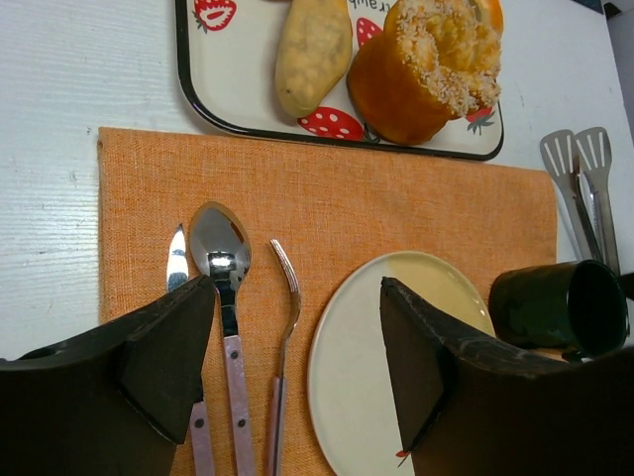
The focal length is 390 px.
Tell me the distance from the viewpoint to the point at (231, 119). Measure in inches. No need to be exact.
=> 12 inches
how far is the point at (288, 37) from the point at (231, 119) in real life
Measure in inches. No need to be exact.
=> 3 inches
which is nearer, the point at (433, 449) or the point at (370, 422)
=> the point at (433, 449)
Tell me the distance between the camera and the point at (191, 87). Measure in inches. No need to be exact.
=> 11 inches
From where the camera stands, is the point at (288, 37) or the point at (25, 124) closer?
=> the point at (25, 124)
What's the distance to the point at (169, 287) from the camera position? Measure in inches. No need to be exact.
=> 10 inches
